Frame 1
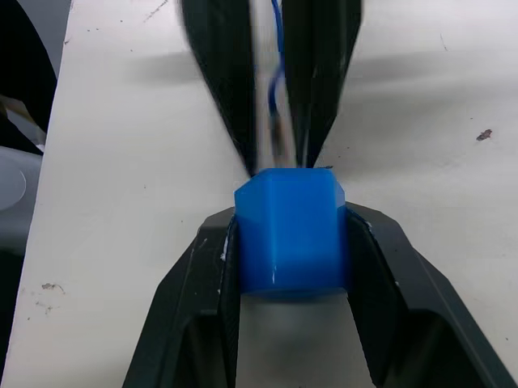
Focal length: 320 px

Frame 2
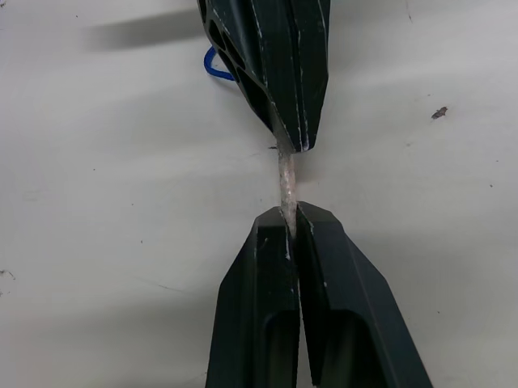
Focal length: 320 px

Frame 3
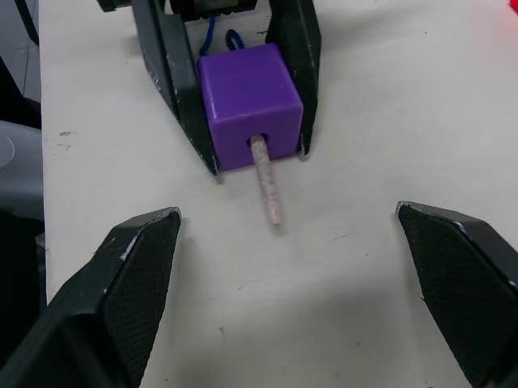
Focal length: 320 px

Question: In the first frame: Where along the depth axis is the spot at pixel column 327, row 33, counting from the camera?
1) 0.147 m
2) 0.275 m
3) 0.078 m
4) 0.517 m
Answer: 3) 0.078 m

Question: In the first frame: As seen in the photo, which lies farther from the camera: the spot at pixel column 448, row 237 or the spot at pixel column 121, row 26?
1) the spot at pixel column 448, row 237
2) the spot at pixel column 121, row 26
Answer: 2) the spot at pixel column 121, row 26

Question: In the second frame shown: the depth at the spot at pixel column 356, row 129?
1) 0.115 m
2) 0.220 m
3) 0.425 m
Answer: 1) 0.115 m

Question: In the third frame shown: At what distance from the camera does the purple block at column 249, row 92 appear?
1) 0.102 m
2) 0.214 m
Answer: 1) 0.102 m

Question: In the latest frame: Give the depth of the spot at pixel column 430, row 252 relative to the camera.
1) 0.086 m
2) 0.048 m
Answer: 1) 0.086 m

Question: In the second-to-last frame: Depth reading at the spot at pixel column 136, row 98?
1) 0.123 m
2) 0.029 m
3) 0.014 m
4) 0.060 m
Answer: 1) 0.123 m

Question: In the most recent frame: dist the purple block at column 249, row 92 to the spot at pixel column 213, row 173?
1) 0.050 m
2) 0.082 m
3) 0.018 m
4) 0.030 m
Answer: 4) 0.030 m

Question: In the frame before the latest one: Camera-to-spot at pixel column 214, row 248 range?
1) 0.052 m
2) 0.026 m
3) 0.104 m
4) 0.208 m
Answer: 3) 0.104 m

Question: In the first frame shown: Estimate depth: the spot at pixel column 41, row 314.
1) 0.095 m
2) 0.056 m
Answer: 1) 0.095 m

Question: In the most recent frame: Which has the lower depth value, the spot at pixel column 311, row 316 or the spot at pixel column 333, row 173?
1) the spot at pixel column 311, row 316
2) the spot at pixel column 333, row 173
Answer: 1) the spot at pixel column 311, row 316

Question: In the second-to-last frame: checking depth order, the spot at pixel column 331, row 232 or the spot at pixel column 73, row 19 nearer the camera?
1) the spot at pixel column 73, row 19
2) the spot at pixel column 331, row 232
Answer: 2) the spot at pixel column 331, row 232

